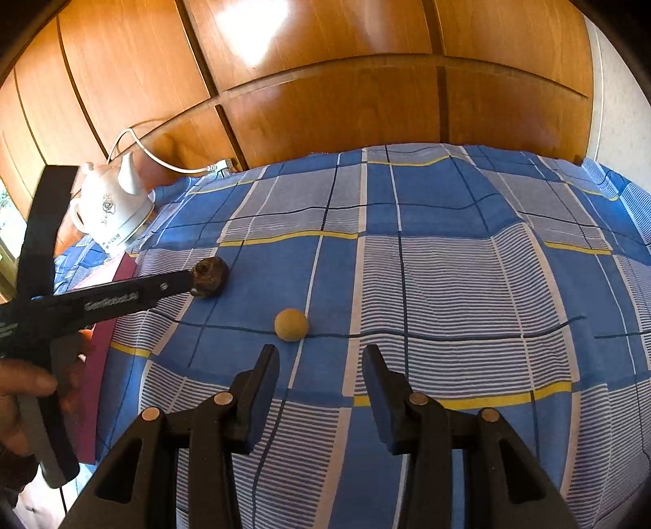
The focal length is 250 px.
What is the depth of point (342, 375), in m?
0.154
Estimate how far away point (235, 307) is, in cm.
21.5
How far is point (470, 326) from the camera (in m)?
0.155
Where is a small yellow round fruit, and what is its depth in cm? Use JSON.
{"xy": [290, 326], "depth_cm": 17.3}
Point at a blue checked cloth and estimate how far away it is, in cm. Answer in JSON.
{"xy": [496, 274], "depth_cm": 17.7}
